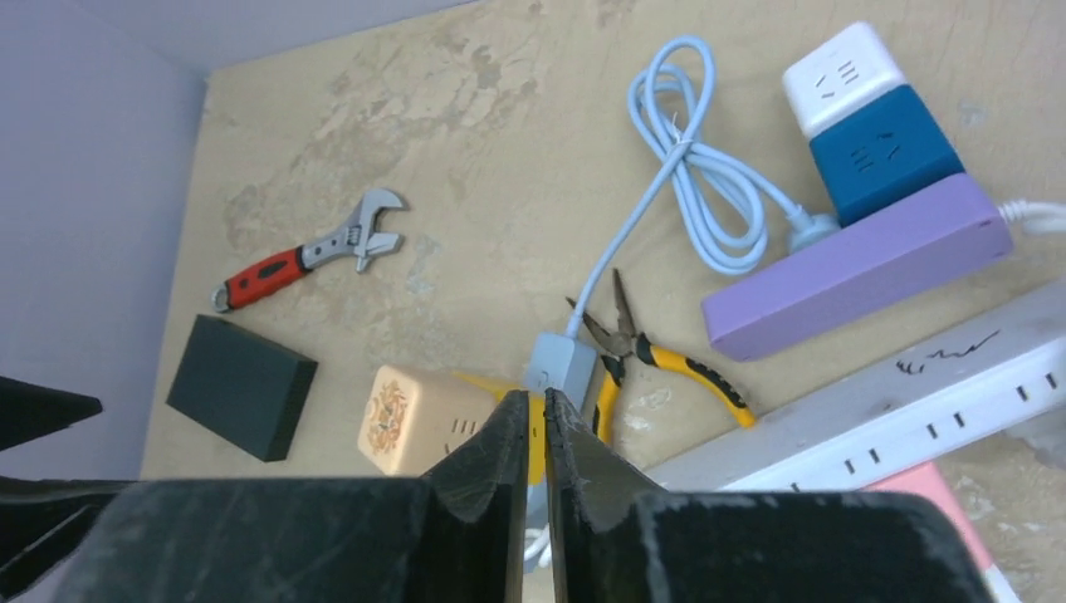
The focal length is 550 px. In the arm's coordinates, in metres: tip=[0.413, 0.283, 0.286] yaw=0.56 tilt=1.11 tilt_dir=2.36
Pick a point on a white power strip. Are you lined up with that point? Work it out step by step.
White power strip: pixel (978, 377)
Spot straight below the gripper: (696, 428)
Gap right in the image ≈ 0.148 m
Gap up in the image ≈ 0.019 m
Image right, in the arm's axes = (cos(yaw), sin(yaw)) = (cos(0.56), sin(0.56)) = (0.847, 0.531)
Image up, in the arm's axes = (-sin(yaw), cos(yaw)) = (-0.531, 0.847)
Move = gap right × image right + gap up × image up = 0.148 × (0.847, 0.531) + 0.019 × (-0.531, 0.847) = (0.115, 0.095) m
New position = tip + move = (0.413, 0.283) + (0.115, 0.095) = (0.528, 0.378) m
Length of the move = √(0.115² + 0.095²) = 0.149 m
Lined up (within 0.02 m)? 0.149 ≥ 0.02, so no
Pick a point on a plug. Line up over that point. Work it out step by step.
Plug: pixel (849, 72)
Spot straight below the gripper: (696, 428)
Gap right in the image ≈ 0.115 m
Gap up in the image ≈ 0.200 m
Image right, in the arm's axes = (cos(yaw), sin(yaw)) = (cos(0.56), sin(0.56)) = (0.847, 0.531)
Image up, in the arm's axes = (-sin(yaw), cos(yaw)) = (-0.531, 0.847)
Move = gap right × image right + gap up × image up = 0.115 × (0.847, 0.531) + 0.200 × (-0.531, 0.847) = (-0.009, 0.230) m
New position = tip + move = (0.413, 0.283) + (-0.009, 0.230) = (0.404, 0.513) m
Length of the move = √((-0.009)² + 0.230²) = 0.230 m
Already lined up (within 0.02 m)? 0.230 ≥ 0.02, so no
